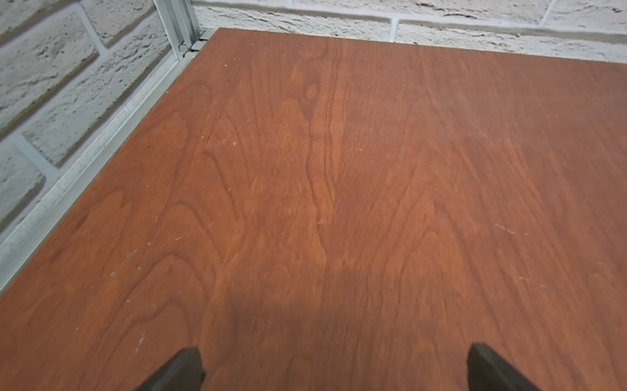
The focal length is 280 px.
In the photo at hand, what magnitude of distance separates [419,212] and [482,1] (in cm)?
28.6

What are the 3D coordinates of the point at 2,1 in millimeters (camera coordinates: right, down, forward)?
(-220, -130, 220)

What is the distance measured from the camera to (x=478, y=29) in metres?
0.337

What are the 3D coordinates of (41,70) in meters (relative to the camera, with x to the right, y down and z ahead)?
(-0.220, -0.096, 0.249)

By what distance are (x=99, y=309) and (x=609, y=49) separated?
564 millimetres

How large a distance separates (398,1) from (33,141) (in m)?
0.388

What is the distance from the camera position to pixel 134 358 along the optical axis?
153 mm

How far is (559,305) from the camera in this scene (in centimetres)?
15.5

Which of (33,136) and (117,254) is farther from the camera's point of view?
(33,136)

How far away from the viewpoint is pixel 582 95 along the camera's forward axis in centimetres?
27.7

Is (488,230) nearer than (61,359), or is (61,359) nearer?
(61,359)

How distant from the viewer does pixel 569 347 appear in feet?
0.466

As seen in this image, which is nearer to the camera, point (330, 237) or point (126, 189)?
point (330, 237)

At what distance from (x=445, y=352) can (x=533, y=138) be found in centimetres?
20.8

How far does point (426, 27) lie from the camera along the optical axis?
1.144 feet

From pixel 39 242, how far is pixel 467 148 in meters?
0.343

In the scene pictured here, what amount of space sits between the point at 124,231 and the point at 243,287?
3.72 inches

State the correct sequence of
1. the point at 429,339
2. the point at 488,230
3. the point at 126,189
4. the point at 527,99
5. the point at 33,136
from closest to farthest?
the point at 429,339 < the point at 488,230 < the point at 126,189 < the point at 33,136 < the point at 527,99

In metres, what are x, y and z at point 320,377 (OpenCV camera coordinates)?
(0.004, 0.086, 0.142)

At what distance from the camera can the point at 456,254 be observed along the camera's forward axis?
17.8cm

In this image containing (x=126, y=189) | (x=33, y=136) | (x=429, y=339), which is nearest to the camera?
(x=429, y=339)

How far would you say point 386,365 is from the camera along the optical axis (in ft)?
0.470

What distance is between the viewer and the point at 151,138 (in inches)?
10.18
